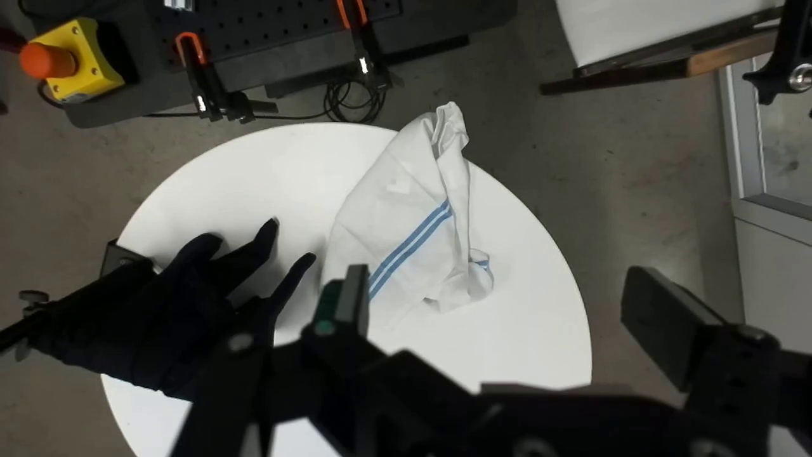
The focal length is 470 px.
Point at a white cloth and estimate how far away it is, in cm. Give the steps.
Position in the image: (394, 216)
Edge pixels: (332, 229), (468, 205)
Apparent span = √((468 - 332)² + (229 - 205)²) = 138 px
Actual span ≈ 23.2 cm
Distance from the camera = focal length · actual span / apparent span = 470 · 23.2 / 138 = 79.0 cm
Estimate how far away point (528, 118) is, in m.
1.486
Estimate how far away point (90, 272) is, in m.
1.787
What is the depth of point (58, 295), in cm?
182.1
